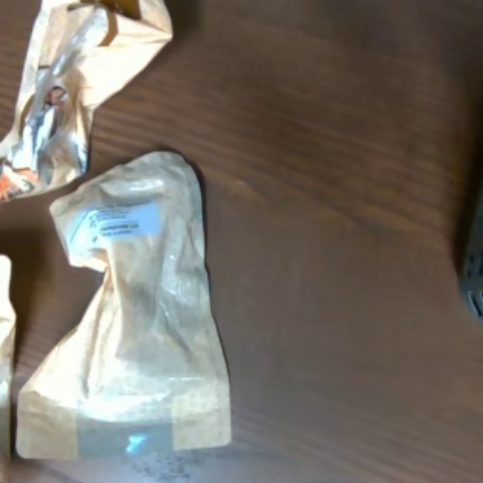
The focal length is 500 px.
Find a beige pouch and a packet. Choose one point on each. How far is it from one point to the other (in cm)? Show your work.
Beige pouch: pixel (101, 34), depth ≈ 35.1 cm
Packet: pixel (124, 393), depth ≈ 36.0 cm
Gap in the image plane ≈ 25.4 cm
Depth gap = 36.0 - 35.1 = 0.9 cm
Total distance = √(gap in the image plane² + depth gap²) = √(25.4² + 0.9²) = 25.4 cm
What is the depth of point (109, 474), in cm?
38.4
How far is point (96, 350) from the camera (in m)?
0.345
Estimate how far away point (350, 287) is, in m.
0.387
